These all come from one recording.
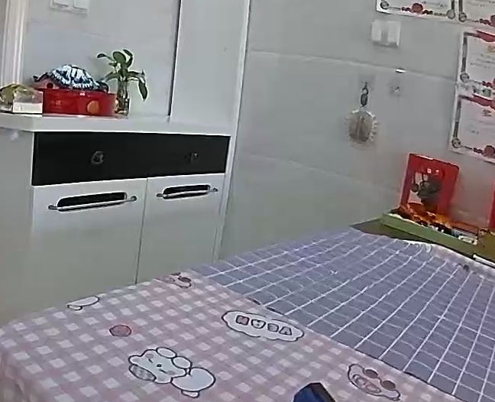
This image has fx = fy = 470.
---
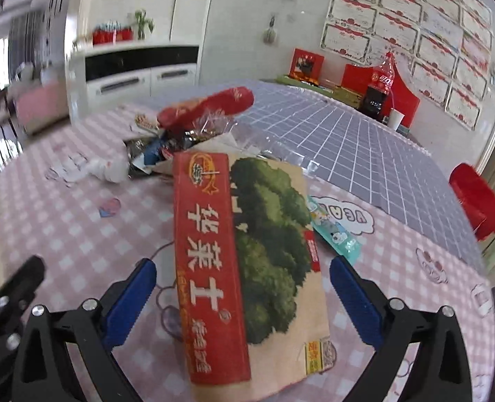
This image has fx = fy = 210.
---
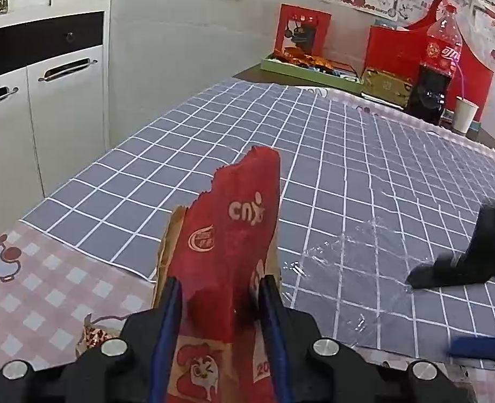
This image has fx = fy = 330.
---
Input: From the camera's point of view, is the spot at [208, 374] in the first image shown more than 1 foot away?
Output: Yes
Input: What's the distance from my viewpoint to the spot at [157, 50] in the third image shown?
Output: ~3.8 feet
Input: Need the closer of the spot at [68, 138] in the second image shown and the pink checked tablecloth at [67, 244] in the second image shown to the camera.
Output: The pink checked tablecloth at [67, 244] in the second image shown
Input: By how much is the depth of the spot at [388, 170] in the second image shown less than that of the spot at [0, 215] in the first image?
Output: 3.1 feet
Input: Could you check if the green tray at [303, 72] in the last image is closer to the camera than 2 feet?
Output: No
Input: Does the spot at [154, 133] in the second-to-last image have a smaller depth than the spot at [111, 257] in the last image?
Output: No
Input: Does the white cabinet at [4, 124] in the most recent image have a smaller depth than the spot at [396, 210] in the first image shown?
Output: Yes
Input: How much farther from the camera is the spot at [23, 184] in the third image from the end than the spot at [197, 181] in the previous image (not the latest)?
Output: 3.5 feet
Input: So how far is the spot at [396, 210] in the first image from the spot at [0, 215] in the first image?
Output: ~3.9 feet
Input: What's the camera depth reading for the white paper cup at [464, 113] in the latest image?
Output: ~2.5 feet
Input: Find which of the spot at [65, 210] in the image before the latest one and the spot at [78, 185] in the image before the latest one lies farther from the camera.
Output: The spot at [78, 185] in the image before the latest one
